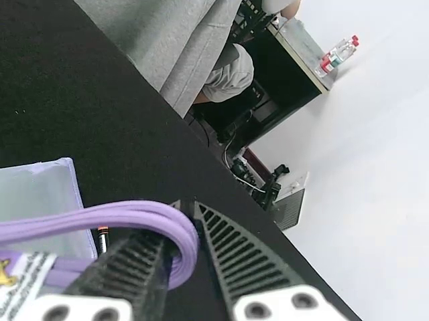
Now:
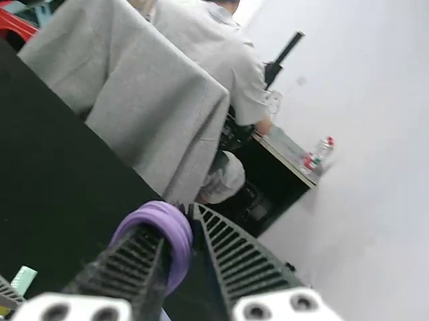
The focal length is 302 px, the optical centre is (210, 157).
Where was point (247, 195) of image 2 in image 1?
[252, 95]
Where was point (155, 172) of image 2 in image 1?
[153, 63]
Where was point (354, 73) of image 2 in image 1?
out of view
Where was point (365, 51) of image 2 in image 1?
out of view
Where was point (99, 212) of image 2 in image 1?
[84, 108]
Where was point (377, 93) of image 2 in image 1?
out of view
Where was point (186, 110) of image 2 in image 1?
out of view
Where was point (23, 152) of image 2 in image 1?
out of view
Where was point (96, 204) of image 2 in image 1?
[80, 97]
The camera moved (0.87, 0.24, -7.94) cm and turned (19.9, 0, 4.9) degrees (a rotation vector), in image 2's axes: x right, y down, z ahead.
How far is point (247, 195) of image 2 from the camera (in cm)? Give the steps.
Same point in image 1: (252, 95)
Lens distortion: small
With the camera's turn undone = (252, 95) rotated by (-19.9, 0, -4.9) degrees = (251, 198)
Shift in x = 251 - 247 = 4 px, too small to triangulate
Depth by eye ~ 156.2 cm
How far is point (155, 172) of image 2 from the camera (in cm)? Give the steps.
Same point in image 1: (153, 63)
Lens distortion: small
With the camera's turn undone = (153, 63) rotated by (-19.9, 0, -4.9) degrees = (152, 176)
Shift in y = 176 - 172 = 4 px, too small to triangulate
Depth by eye ~ 70.4 cm
